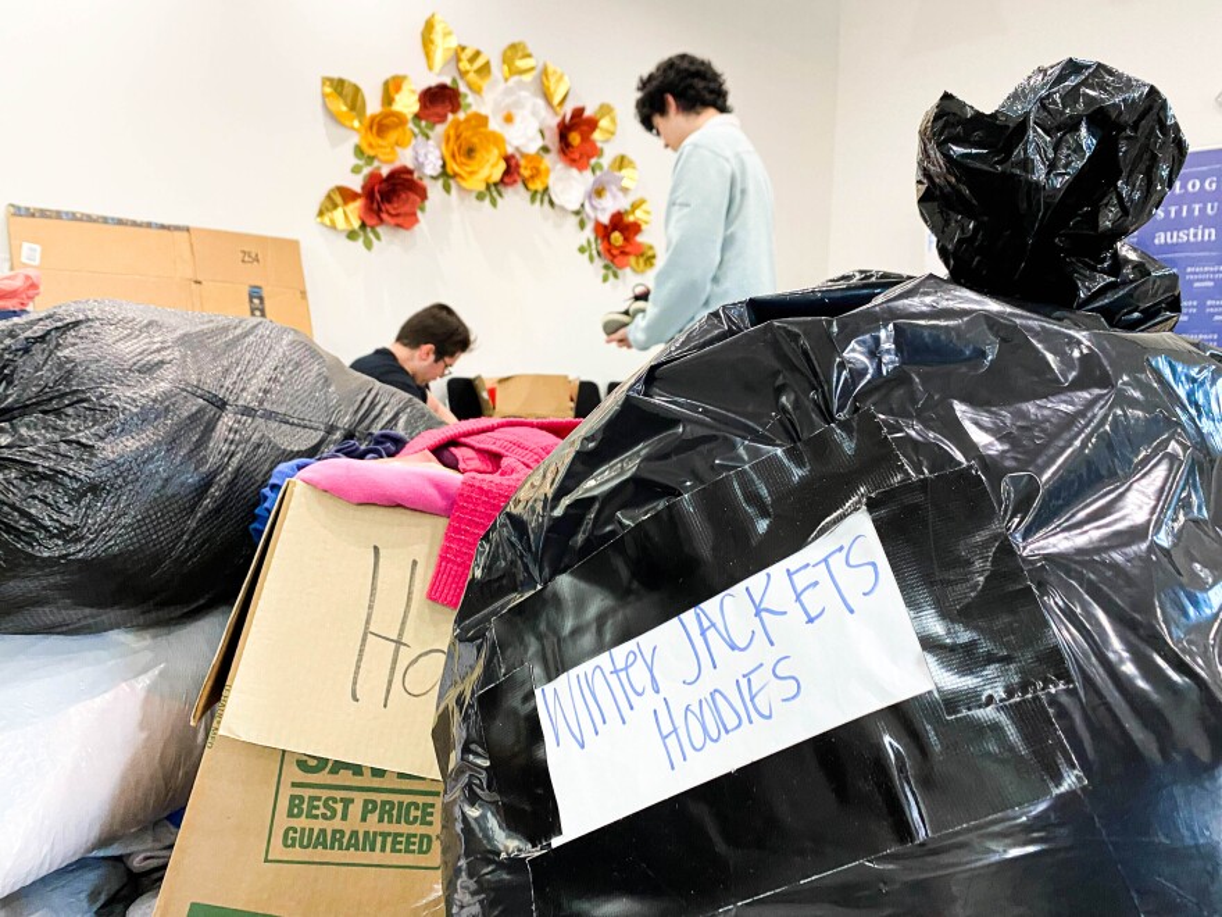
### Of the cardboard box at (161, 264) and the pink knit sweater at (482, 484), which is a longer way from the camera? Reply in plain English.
the cardboard box

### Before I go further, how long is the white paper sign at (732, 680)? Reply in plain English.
0.27 metres or so.

